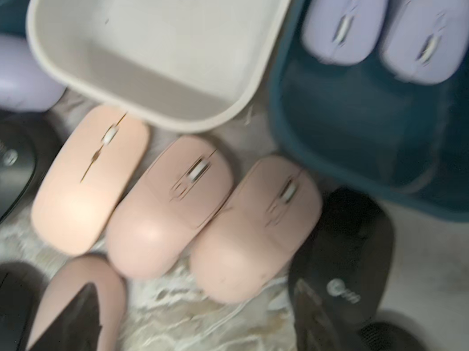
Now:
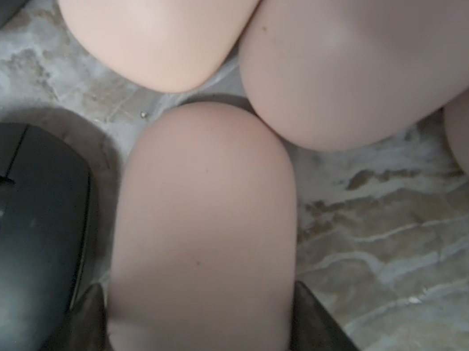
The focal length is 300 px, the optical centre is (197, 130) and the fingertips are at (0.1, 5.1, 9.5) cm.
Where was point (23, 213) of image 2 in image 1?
out of view
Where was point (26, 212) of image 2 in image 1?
[0, 314]
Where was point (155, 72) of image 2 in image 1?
[68, 245]
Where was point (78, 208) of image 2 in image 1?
[25, 312]
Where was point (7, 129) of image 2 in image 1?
out of view
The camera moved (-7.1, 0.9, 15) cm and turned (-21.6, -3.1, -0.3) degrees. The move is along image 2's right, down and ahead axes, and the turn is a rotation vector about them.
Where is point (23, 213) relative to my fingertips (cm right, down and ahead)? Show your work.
Same point in image 1: out of view, so can't triangulate
Estimated depth ≈ 9.1 cm
Right of the camera = (x − centre x) × depth / focal length = (23 − 197) × 9.1 / 300 = -5.3 cm
Down from the camera = (y − centre y) × depth / focal length = (213 − 130) × 9.1 / 300 = 2.5 cm
Offset = (right, down, depth) − fingertips = (-5.3, 2.5, 9.1) − (0.1, 5.1, 9.5) = (-5.4, -2.6, -0.4) cm
If I closed now, would that point be between the fingertips? no
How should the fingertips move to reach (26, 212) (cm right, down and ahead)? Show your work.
Same point in image 1: (0, 314)
Lens distortion: small, but non-square pixels can throw off triangulation
Estimated depth ≈ 9.1 cm
Right of the camera ≈ -5.2 cm
Down from the camera ≈ 2.3 cm
Offset = (right, down, depth) − fingertips = (-5.2, 2.3, 9.1) − (0.1, 5.1, 9.5) = (-5.3, -2.8, -0.4) cm
If I closed now, would that point be between the fingertips? no
